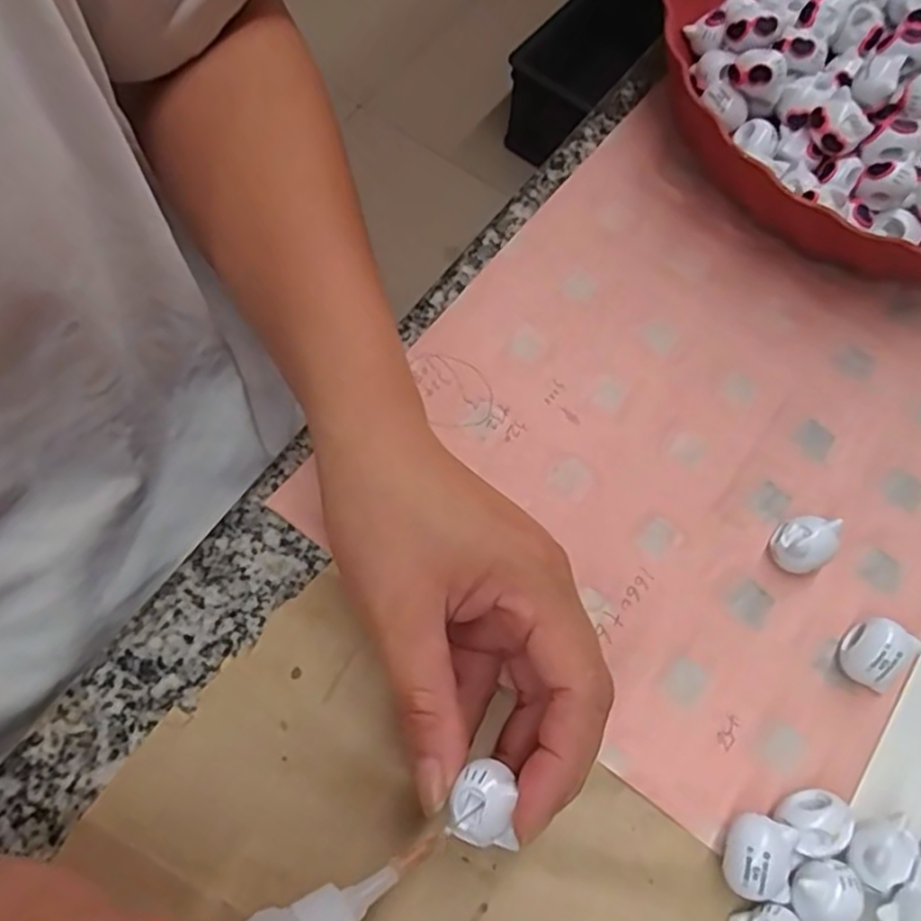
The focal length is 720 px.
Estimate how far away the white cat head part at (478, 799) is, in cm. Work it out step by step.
Edge pixels: (483, 758), (483, 847)
Actual size ≈ 2.7 cm
Apparent size = 847 − 758 = 89 px
Depth = focal length × actual size ÷ apparent size = 720 × 2.7 ÷ 89 = 21.8 cm
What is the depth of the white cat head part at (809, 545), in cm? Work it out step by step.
Edge pixels: (767, 544), (839, 544)
Actual size ≈ 2.8 cm
Apparent size = 839 − 767 = 72 px
Depth = focal length × actual size ÷ apparent size = 720 × 2.8 ÷ 72 = 28.0 cm
